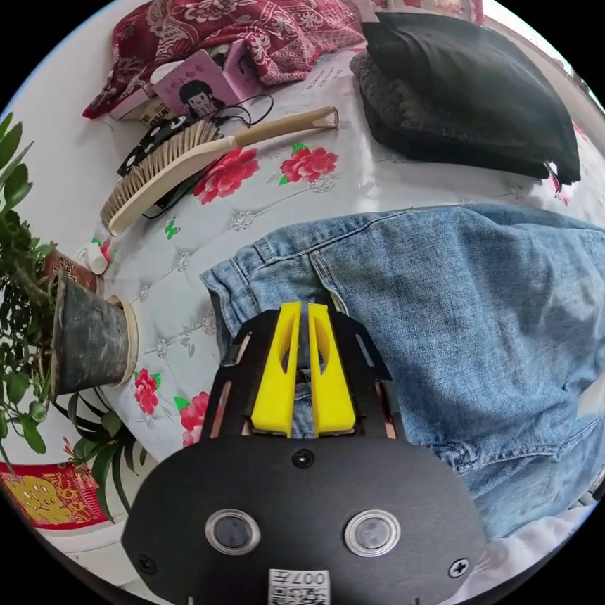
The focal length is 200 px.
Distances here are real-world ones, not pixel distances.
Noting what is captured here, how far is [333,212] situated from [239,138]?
237 millimetres

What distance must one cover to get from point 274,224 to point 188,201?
237 millimetres

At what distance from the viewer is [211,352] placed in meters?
0.26

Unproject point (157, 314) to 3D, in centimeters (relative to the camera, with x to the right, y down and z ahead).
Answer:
(-27.0, 2.1, 31.3)

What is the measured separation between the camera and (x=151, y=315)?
320mm

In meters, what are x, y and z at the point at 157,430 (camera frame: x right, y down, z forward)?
(-0.274, 0.239, 0.266)

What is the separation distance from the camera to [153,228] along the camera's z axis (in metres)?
0.37

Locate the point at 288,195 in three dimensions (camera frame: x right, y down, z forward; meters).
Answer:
(-0.021, -0.159, 0.272)

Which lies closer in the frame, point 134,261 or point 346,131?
point 346,131

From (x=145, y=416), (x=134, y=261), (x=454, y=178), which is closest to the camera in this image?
(x=454, y=178)

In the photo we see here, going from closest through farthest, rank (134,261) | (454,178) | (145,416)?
(454,178) < (145,416) < (134,261)

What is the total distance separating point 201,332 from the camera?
273 millimetres

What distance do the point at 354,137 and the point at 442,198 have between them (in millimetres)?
181

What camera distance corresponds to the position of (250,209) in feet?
0.94

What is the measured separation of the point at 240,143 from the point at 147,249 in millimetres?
303

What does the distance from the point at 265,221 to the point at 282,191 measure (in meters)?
0.06

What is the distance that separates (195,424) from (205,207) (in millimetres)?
373

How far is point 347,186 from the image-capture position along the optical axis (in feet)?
0.81

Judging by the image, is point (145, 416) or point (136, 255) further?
point (136, 255)

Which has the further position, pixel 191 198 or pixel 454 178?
pixel 191 198

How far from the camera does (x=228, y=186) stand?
31.5 centimetres

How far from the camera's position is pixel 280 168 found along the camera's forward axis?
0.947 feet

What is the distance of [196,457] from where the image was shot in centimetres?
4.4
